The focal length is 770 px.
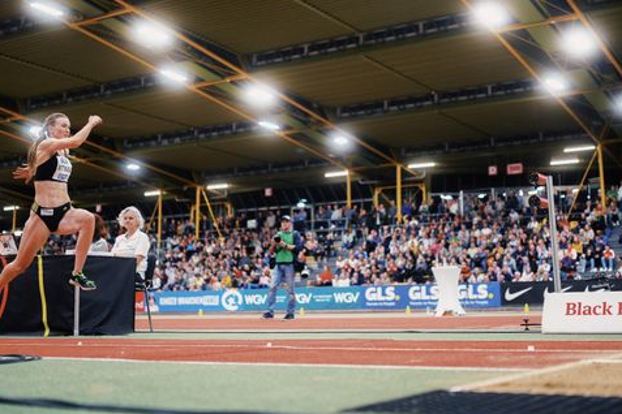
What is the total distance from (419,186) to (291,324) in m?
25.0

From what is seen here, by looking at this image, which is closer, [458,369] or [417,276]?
[458,369]

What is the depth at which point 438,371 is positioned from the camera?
4262mm

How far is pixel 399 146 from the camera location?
3341 cm

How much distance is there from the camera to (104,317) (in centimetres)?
1043

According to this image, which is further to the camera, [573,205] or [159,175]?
[159,175]

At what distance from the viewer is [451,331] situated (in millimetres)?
9730

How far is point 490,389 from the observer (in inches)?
130

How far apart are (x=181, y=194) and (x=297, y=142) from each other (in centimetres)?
1156

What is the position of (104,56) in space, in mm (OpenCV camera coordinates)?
(-6097, -4457, 22693)

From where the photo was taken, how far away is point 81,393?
3.52 metres

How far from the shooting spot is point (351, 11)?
1962cm

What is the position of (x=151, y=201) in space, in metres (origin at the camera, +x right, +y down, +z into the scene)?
(-9.51, -0.35, 46.10)

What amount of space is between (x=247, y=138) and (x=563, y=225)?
12.6 meters

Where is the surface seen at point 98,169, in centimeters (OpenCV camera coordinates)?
(-1046, -183, 3785)

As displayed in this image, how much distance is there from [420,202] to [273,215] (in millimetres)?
7258

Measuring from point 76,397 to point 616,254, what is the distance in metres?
26.6

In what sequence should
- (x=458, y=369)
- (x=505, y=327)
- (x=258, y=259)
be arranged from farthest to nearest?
(x=258, y=259)
(x=505, y=327)
(x=458, y=369)

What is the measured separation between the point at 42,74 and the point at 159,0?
7681 millimetres

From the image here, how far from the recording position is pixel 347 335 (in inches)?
369

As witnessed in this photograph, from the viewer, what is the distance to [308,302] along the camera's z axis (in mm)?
27630

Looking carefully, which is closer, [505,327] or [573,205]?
[505,327]

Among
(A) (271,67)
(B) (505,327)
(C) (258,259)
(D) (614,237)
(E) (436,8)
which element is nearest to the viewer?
(B) (505,327)
